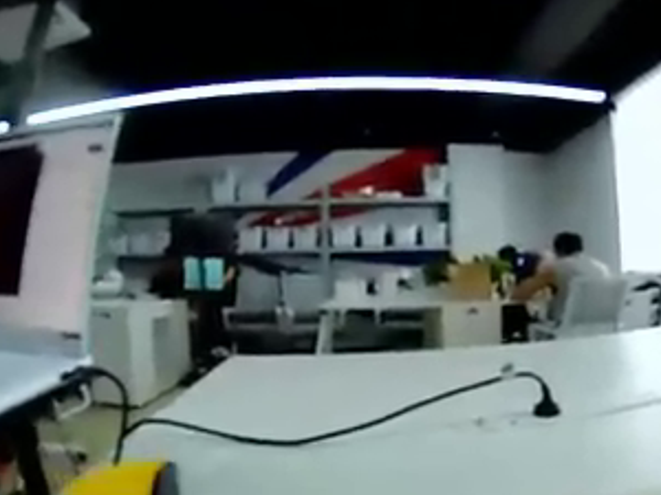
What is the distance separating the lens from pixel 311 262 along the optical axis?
5.096m

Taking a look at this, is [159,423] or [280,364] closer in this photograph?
[159,423]

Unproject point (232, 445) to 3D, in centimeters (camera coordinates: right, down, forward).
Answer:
(-12.3, 22.6, 49.6)

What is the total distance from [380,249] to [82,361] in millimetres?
4773

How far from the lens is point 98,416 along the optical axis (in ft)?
8.865

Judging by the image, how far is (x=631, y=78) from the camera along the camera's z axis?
328.6 cm

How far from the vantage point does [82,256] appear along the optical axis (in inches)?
15.46

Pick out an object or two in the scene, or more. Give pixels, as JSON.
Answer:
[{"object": "black cable", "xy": [353, 430]}]

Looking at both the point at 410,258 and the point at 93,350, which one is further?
the point at 410,258

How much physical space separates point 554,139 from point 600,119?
103.2 cm

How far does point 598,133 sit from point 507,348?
13.428ft

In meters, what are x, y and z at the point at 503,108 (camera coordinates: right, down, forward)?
(1.924, -1.620, 4.847)

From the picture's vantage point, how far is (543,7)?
2.723m

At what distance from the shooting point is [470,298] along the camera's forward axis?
2991mm

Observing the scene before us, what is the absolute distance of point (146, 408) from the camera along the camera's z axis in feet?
9.963

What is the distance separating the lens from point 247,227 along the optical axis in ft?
17.177

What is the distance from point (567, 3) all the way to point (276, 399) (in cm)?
322.7

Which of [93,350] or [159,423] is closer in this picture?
[159,423]
